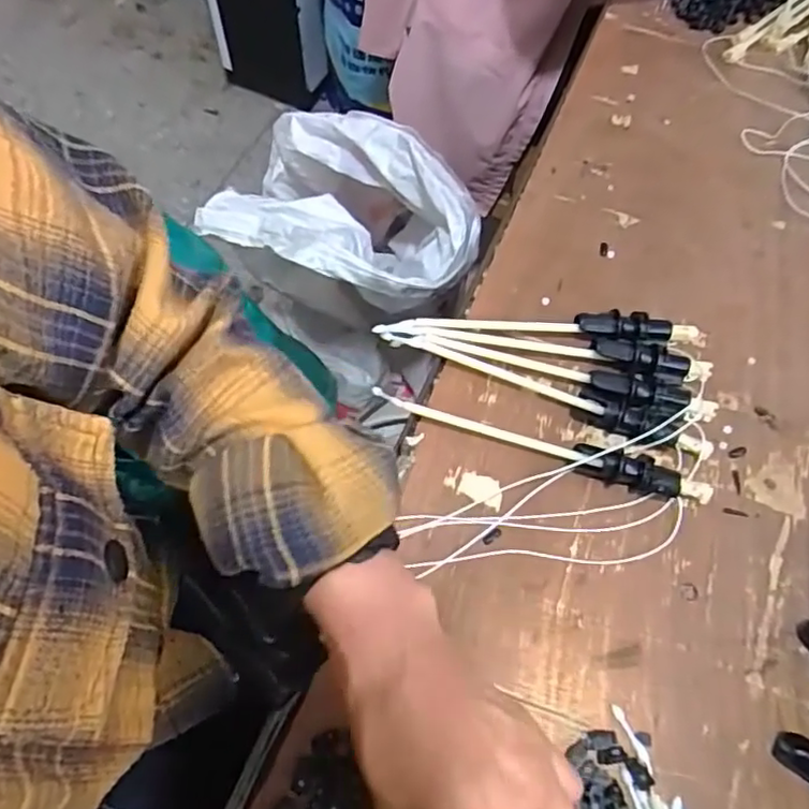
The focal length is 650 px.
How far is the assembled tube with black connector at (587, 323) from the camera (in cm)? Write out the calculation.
Opposite edges: (378, 325), (702, 334)
True span ~ 22.9 cm
Apparent span = sqrt((702 - 378)**2 + (334 - 325)**2) = 324 px
Depth = focal length * true span / apparent span = 650 * 22.9 / 324 = 45.9 cm
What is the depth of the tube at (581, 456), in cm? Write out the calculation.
Opposite edges: (375, 388), (705, 503)
True span ~ 22.5 cm
Apparent span = sqrt((705 - 375)**2 + (503 - 388)**2) = 349 px
Depth = focal length * true span / apparent span = 650 * 22.5 / 349 = 41.9 cm
